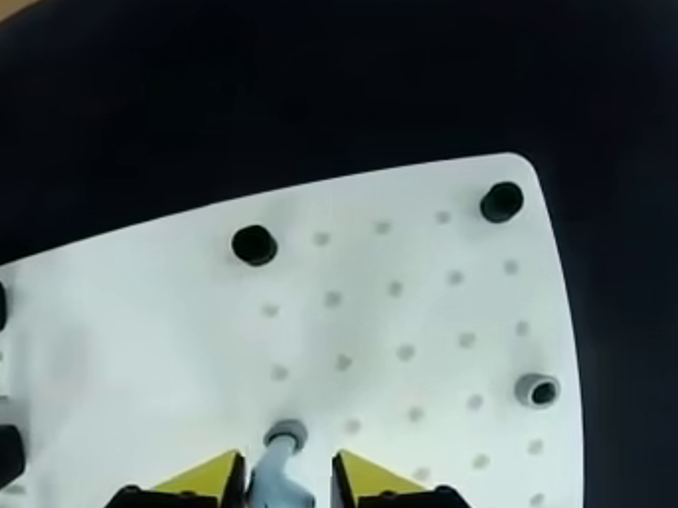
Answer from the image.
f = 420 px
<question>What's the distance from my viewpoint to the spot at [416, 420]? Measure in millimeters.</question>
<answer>123 millimeters</answer>
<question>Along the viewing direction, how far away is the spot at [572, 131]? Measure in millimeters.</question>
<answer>147 millimeters</answer>
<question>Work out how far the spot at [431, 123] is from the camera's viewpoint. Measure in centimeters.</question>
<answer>14.9 centimeters</answer>
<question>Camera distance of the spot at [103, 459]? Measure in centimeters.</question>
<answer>12.2 centimeters</answer>
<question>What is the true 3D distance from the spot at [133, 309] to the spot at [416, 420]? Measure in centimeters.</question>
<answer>10.2 centimeters</answer>
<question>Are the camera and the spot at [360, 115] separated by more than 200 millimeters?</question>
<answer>no</answer>
